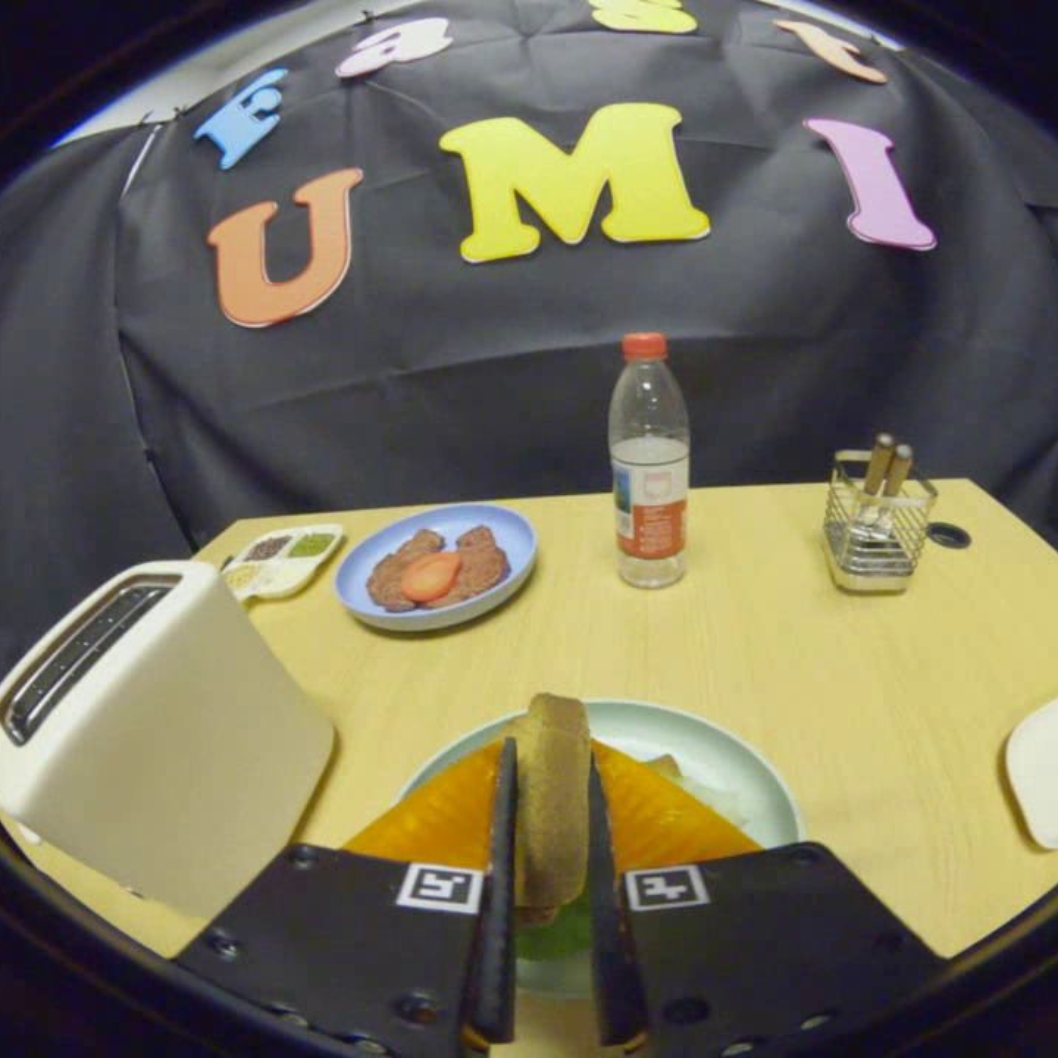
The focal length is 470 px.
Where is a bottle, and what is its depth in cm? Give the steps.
Position in the image: (650, 435)
Edges: (612, 459), (688, 459)
Span in the image = 688 - 612 = 76 px
Physical span ≈ 6.0 cm
Distance = focal length · physical span / span in the image = 470 · 6.0 / 76 = 37.1 cm
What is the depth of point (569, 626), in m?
0.38
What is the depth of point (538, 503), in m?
0.63
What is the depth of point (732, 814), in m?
0.19
